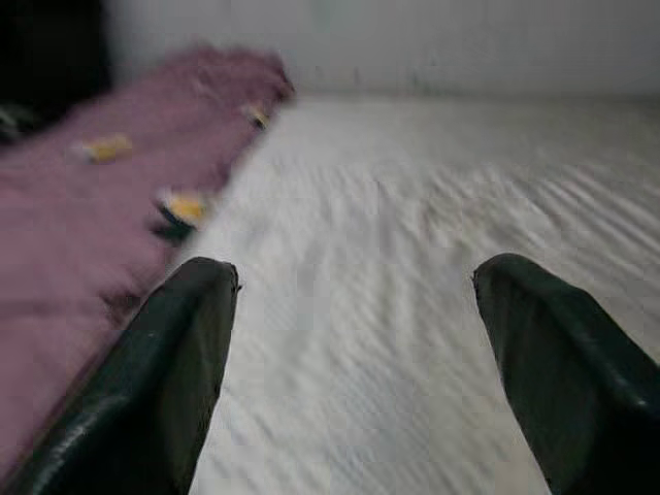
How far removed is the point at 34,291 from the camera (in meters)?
0.316

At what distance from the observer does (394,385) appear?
0.274 metres

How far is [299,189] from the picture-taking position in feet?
1.944

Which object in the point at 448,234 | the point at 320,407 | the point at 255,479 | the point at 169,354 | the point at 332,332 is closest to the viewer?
the point at 169,354

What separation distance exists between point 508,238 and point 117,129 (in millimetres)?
748

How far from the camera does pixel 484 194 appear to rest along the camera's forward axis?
0.577m

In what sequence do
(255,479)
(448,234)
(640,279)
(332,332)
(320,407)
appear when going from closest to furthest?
(255,479) → (320,407) → (332,332) → (640,279) → (448,234)

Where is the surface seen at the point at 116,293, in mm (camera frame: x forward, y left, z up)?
(336, 173, -39)

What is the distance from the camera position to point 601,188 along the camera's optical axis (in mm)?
593

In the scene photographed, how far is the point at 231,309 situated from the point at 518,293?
2.50 inches

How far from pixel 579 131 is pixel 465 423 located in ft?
2.834

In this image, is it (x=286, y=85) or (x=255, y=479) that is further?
(x=286, y=85)

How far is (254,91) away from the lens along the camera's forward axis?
1.088 metres

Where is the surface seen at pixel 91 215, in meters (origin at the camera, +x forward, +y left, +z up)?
(0.456, 0.262, 0.032)

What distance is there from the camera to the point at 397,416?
0.830 ft

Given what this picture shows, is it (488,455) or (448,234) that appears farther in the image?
(448,234)

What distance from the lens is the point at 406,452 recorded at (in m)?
0.232

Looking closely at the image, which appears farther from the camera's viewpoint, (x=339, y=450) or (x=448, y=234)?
(x=448, y=234)

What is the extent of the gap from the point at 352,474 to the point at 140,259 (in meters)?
0.268

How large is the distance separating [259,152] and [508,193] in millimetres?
428

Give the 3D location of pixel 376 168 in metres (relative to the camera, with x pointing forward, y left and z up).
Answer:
(0.666, -0.073, 0.120)

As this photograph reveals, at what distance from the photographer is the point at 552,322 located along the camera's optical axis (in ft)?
0.231

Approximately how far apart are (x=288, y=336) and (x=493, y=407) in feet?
0.487
